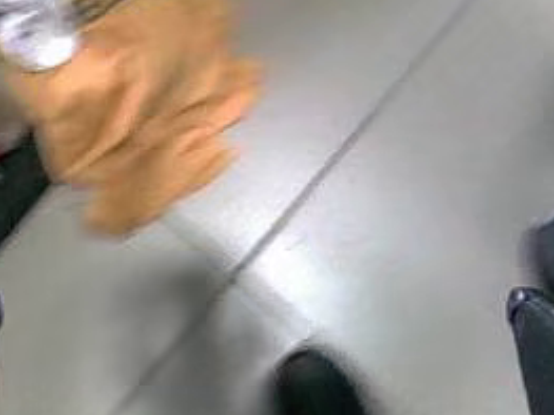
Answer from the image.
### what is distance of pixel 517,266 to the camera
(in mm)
Around 674 millimeters.

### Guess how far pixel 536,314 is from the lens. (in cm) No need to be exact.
Around 11 centimeters.

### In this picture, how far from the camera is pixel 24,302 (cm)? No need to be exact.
Around 65 centimeters.

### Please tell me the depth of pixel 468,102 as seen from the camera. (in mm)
Around 680 millimeters.

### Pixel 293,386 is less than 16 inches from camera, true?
No.

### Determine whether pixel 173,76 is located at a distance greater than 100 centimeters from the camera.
No.

